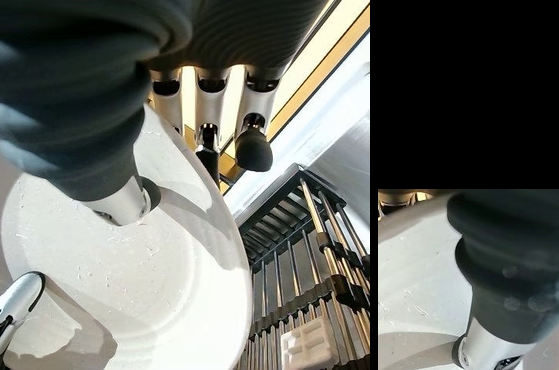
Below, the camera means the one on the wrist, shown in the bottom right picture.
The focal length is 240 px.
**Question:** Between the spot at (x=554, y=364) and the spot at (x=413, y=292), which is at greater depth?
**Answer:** The spot at (x=554, y=364)

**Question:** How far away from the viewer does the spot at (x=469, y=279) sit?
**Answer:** 0.074 m

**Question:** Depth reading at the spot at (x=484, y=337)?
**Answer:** 0.089 m

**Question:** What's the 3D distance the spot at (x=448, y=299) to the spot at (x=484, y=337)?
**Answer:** 0.030 m

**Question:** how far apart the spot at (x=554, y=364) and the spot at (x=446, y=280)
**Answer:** 0.114 m

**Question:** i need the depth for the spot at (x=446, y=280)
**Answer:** 0.104 m

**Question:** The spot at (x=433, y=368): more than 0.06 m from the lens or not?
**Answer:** Yep

